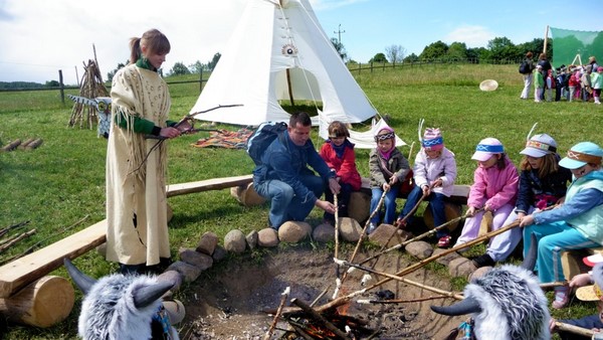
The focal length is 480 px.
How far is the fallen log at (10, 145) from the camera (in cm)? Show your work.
Edge pixels: (0, 151), (21, 140)
True span ≈ 39.8 cm
Span in the image = √((21 − 0)² + (151 − 140)²) = 24 px
Depth = focal length × true span / span in the image = 480 × 39.8 / 24 = 796.0 cm
